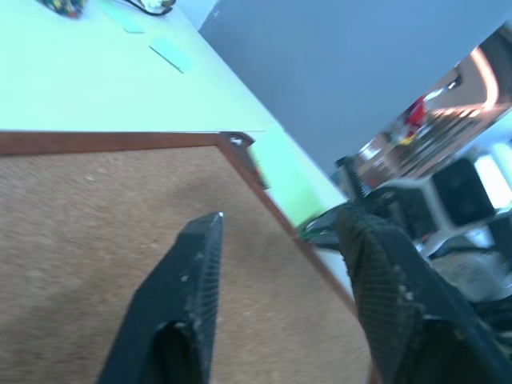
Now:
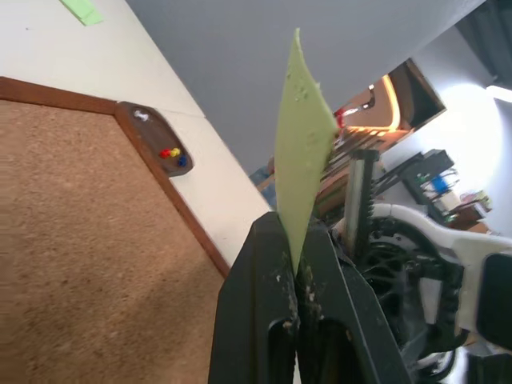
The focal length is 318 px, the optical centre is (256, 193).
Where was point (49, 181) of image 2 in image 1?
[187, 203]
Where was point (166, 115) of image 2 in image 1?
[252, 135]
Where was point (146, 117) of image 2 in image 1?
[240, 141]
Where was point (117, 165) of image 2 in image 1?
[226, 185]
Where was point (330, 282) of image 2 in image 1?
on the gripper
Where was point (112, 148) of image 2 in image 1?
[220, 172]
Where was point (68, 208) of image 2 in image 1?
hidden
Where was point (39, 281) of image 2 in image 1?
hidden
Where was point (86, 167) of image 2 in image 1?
[207, 190]
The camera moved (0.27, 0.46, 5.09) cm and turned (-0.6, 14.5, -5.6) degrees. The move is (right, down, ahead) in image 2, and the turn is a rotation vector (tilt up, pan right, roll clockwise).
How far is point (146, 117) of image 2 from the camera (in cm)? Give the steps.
Same point in image 1: (240, 141)
Lens distortion: small
With the camera's turn undone = (240, 141) rotated by (0.6, -14.5, 5.6) degrees = (162, 130)
Disparity in x = 162 - 146 = 16 px
Pixels from centre = 162 - 256 = -94 px
Depth = (focal length × move right - pixels from centre × move ahead) / disparity = (318 × 0.27 - (-94) × 5.09) / 16 = (85.86 - (-478.46)) / 16 = 564.32 / 16 = 35.3 cm
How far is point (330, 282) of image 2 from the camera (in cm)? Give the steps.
Same point in image 1: it moves with the camera, so can't triangulate
Depth by eye ≈ 6.2 cm
